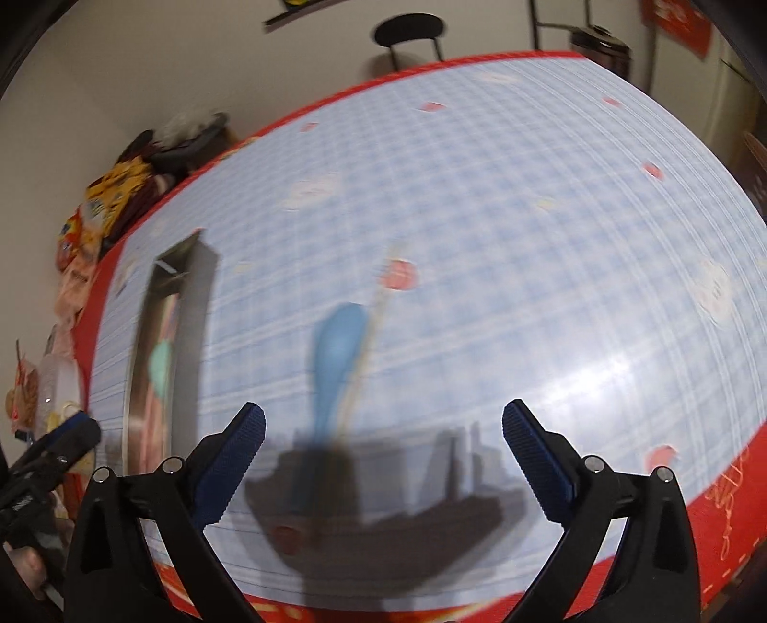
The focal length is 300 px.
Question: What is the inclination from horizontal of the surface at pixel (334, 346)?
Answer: about 5 deg

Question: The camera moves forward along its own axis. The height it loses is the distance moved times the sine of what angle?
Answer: about 60 deg

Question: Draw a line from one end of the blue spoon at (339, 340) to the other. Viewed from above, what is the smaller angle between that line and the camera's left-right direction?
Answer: about 77 deg

